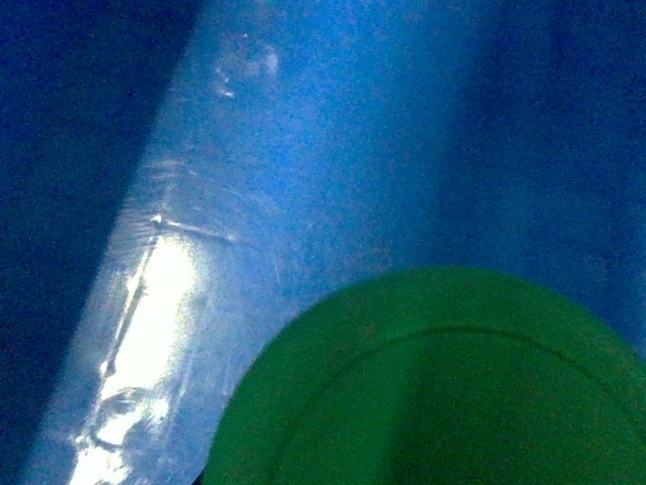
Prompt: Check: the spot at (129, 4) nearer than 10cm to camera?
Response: nope

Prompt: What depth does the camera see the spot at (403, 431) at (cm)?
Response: 6.3cm.

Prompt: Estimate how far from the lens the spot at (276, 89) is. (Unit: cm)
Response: It's roughly 24.2cm from the lens.

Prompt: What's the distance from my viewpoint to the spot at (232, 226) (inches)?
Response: It's 8.6in away.

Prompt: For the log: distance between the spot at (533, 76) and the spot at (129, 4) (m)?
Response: Best guess: 0.200m.

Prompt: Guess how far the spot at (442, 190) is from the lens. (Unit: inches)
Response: That's 9.2in.

